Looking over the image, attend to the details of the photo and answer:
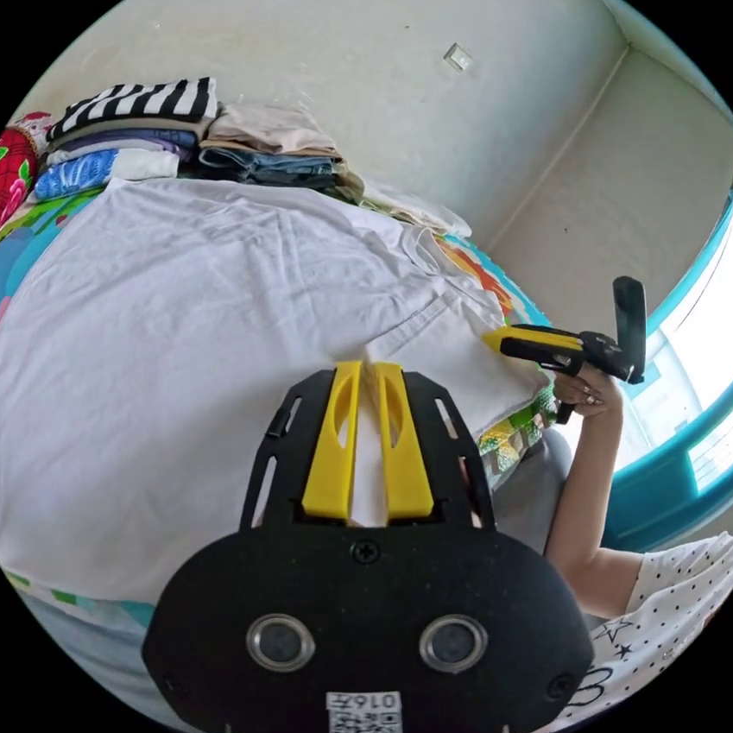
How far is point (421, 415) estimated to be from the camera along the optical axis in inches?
3.51

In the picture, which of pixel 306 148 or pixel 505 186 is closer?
pixel 306 148

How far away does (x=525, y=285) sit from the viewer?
162.0 cm

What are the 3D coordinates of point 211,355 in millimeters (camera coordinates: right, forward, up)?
(-142, 198, 9)

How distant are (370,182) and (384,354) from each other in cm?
88.1

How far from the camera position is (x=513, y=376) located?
32.2 cm

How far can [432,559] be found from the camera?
0.145ft

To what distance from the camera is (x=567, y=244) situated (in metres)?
1.262

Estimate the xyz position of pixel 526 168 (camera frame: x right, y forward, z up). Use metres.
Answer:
(1.158, 1.165, 1.437)

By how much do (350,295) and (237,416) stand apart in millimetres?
212

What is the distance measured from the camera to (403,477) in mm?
69

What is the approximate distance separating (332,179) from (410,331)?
2.012ft

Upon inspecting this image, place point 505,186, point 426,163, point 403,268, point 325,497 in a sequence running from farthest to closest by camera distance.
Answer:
1. point 505,186
2. point 426,163
3. point 403,268
4. point 325,497

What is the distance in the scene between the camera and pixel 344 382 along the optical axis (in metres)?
0.106

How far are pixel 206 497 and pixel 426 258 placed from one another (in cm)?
54.2

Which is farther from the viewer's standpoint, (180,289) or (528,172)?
(528,172)

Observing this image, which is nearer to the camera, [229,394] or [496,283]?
[229,394]

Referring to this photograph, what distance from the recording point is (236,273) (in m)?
0.269

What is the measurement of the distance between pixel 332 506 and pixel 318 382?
54mm

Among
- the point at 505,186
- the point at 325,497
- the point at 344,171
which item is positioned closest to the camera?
the point at 325,497

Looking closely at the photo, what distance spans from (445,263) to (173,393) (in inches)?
21.63

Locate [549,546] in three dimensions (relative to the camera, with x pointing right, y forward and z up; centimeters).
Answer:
(30.3, 26.8, -30.8)

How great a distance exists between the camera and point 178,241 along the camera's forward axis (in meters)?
0.256
